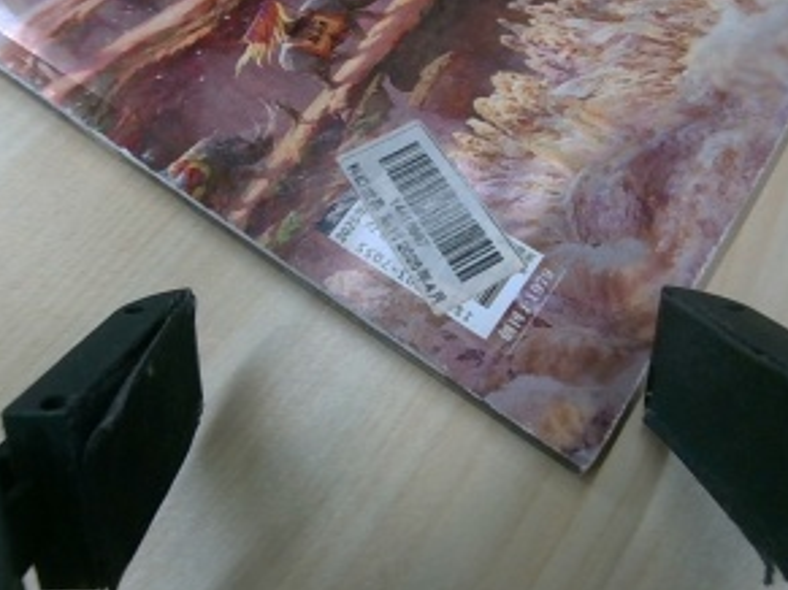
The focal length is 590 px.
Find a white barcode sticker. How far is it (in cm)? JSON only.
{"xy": [442, 234], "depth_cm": 11.5}
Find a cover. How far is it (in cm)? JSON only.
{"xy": [477, 125], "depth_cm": 12.5}
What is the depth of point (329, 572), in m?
0.098
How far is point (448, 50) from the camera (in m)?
0.132
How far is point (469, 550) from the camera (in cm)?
9.8
